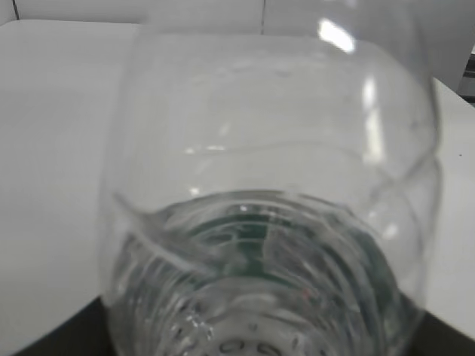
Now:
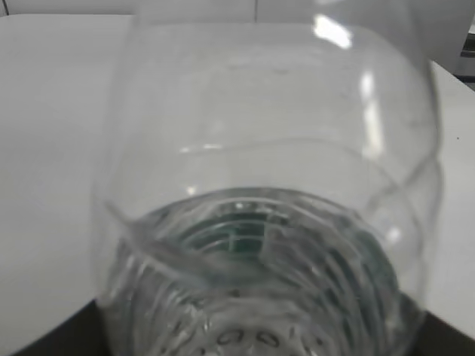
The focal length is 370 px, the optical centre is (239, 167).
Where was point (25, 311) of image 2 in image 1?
[19, 312]
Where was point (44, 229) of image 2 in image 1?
[43, 230]
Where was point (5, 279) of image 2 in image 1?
[1, 278]
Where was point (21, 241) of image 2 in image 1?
[19, 241]
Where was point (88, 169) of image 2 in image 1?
[90, 172]
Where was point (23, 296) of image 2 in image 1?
[18, 297]
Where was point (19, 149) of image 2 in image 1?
[21, 150]
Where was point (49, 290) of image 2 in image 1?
[45, 291]
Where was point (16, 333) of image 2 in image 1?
[10, 333]
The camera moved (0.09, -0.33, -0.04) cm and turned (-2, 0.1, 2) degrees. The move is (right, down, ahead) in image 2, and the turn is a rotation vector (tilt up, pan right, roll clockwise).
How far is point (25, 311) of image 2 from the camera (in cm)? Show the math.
In image 1: (19, 312)
Lens distortion: small
With the camera's turn undone = (19, 312) rotated by (2, -0.1, -2) degrees = (26, 305)
Shift in y = 305 - 311 = -6 px, too small to triangulate
Estimated depth ≈ 17.1 cm
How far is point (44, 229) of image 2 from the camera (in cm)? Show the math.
In image 1: (43, 230)
Lens distortion: small
With the camera's turn undone = (43, 230) rotated by (2, -0.1, -2) degrees = (45, 224)
Shift in y = 224 - 229 = -5 px, too small to triangulate
Estimated depth ≈ 21.4 cm
